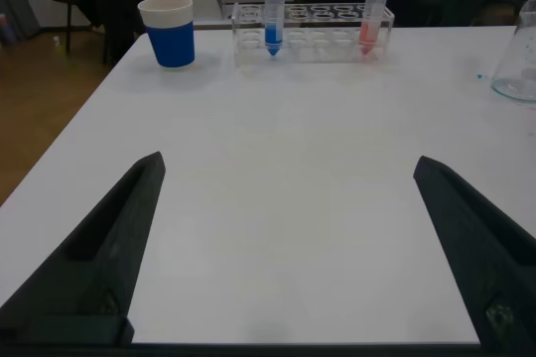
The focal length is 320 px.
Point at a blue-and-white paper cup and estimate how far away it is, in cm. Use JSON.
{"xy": [175, 35], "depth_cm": 45.9}
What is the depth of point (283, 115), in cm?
40.4
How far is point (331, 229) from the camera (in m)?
0.27
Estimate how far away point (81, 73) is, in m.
2.13
